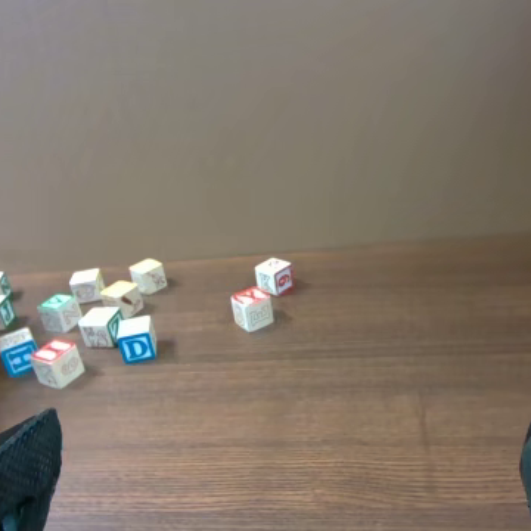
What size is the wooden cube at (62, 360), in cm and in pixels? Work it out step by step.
Real span ~ 4.2 cm
Edges: (36, 378), (77, 351)
Span in pixels = sqrt((77 - 36)**2 + (378 - 351)**2) = 49 px
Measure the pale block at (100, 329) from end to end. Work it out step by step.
Real span ~ 3.9 cm
Edges: (100, 307), (100, 347)
Span in pixels = 347 - 307 = 40 px
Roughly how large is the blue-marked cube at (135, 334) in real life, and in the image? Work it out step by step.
Real span ~ 4.3 cm
Edges: (133, 317), (140, 362)
Span in pixels = sqrt((140 - 133)**2 + (362 - 317)**2) = 46 px
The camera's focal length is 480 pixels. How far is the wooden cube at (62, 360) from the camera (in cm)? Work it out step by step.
Distance from the camera = focal length * real span / span in pixels = 480 * 4.2 / 49 = 41.1 cm
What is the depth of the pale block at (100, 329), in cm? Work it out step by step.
Distance from the camera = focal length * real span / span in pixels = 480 * 3.9 / 40 = 46.8 cm
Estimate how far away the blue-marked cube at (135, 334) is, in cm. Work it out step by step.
Distance from the camera = focal length * real span / span in pixels = 480 * 4.3 / 46 = 44.9 cm
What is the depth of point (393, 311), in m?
0.474
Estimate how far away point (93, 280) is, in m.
0.552
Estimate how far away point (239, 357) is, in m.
0.434
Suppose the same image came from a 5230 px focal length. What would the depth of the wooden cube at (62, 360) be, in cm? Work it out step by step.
Distance from the camera = focal length * real span / span in pixels = 5230 * 4.2 / 49 = 448.3 cm
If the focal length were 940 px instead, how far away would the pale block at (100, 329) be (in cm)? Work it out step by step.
Distance from the camera = focal length * real span / span in pixels = 940 * 3.9 / 40 = 91.7 cm
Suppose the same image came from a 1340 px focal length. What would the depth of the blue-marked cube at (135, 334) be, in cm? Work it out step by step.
Distance from the camera = focal length * real span / span in pixels = 1340 * 4.3 / 46 = 125.3 cm
